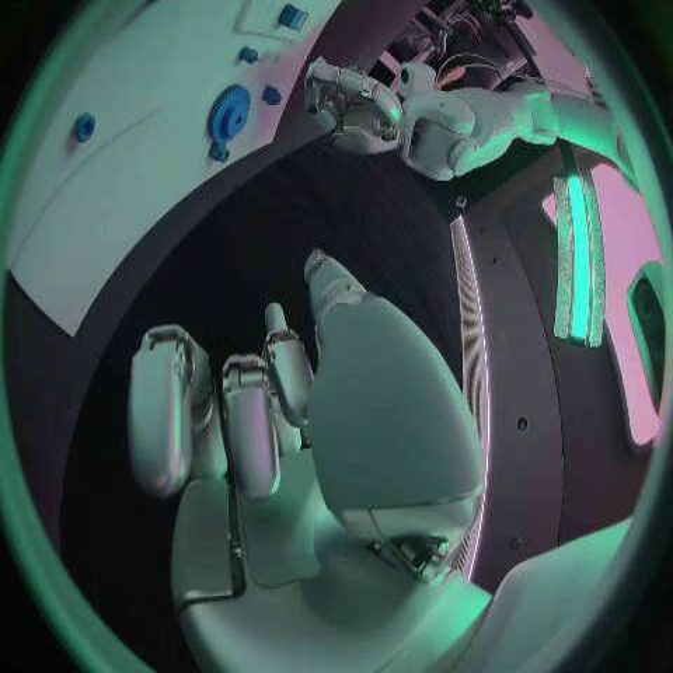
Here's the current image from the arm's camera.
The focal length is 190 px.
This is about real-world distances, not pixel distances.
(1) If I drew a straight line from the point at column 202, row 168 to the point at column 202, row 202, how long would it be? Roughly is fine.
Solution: 7 cm
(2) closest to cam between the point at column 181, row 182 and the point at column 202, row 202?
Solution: The point at column 181, row 182
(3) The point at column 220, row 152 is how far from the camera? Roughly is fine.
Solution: 16 cm
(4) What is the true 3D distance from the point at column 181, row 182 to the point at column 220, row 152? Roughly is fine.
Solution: 6 cm
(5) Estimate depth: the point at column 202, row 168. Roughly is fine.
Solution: 17 cm
